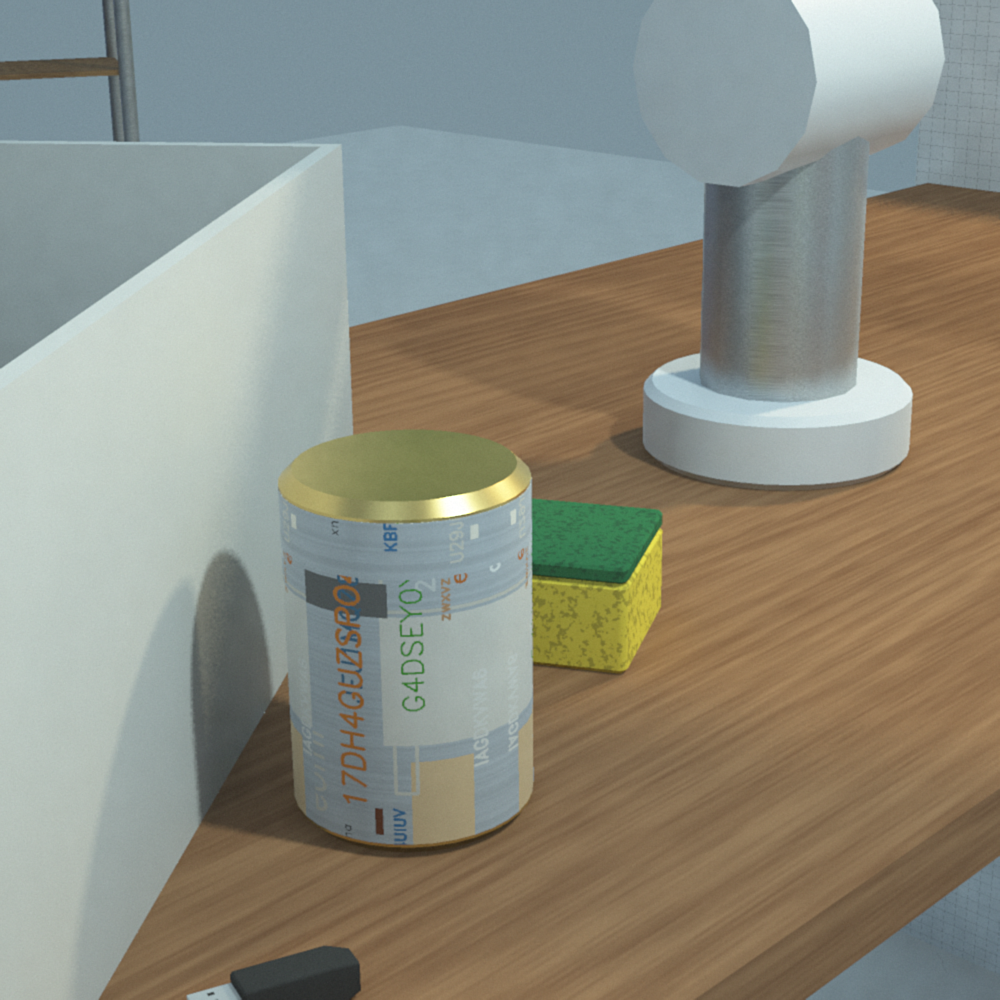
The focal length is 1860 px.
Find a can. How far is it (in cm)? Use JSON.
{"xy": [409, 636], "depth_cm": 52.1}
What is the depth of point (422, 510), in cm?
51.1
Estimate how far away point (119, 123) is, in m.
2.627
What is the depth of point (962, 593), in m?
0.730
